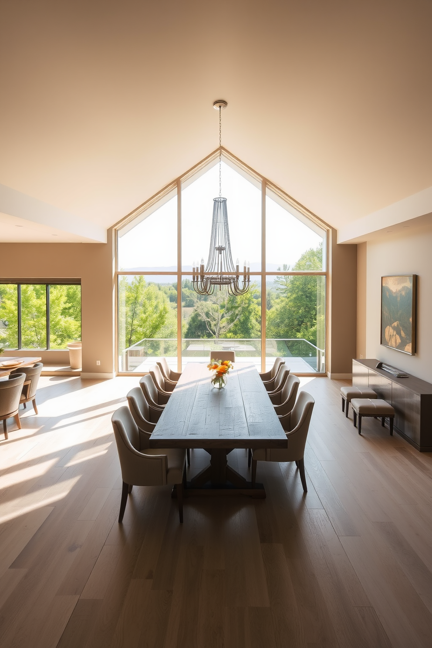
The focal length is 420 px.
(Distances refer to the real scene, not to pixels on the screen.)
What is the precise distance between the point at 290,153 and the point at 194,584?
6111mm

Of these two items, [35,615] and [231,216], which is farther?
[231,216]

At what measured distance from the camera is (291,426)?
14.7ft

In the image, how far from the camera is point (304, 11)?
3.61 metres

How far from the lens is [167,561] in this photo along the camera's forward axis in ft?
10.1

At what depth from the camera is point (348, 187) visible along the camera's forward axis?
6.59 meters

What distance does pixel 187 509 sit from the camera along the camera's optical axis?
149 inches

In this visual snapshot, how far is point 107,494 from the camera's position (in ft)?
13.5

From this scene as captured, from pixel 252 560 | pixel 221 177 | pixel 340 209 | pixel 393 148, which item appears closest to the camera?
pixel 252 560

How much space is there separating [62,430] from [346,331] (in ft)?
20.1

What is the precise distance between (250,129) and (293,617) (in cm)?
641

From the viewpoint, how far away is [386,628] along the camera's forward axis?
8.07ft

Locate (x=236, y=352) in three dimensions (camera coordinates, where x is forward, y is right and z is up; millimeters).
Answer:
(9367, 460, -634)

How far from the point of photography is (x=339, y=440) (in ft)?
18.3

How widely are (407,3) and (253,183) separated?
20.6 ft

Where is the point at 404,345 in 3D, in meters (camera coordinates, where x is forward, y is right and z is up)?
(6.36, 2.85, -0.33)

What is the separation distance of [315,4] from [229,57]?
143cm

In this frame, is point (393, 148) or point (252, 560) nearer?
point (252, 560)

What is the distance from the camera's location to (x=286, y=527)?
349 cm

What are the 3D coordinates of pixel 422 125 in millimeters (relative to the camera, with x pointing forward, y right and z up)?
(4109, 2011, 1939)

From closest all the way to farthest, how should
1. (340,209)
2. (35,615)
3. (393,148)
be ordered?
1. (35,615)
2. (393,148)
3. (340,209)

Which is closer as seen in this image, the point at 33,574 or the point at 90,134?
the point at 33,574

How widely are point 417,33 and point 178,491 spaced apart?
163 inches
